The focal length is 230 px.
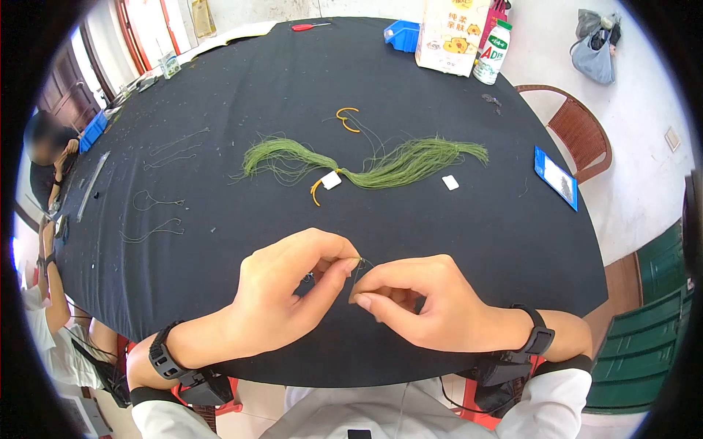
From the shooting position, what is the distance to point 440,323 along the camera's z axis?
0.436ft

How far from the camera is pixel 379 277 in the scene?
6.25 inches

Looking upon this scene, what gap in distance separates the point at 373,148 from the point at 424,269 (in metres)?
0.204

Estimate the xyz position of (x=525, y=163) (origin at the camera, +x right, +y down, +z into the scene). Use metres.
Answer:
(0.304, -0.115, 0.313)

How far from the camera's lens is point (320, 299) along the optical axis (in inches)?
5.57

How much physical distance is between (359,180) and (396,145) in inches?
3.29

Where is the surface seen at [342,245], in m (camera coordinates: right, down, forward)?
(-0.010, 0.013, 0.144)

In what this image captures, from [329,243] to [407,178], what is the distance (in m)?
0.180

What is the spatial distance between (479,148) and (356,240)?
252mm

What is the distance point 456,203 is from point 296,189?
202 millimetres

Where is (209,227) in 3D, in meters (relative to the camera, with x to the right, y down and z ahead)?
(-0.182, 0.001, 0.233)

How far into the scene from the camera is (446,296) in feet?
0.447

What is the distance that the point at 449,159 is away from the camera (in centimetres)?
29.9

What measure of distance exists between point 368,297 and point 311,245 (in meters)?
0.063

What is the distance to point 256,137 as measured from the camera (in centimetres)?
29.6

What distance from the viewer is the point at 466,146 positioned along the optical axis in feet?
1.020

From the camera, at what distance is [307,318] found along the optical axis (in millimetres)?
138

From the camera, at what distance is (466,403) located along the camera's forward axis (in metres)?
0.408
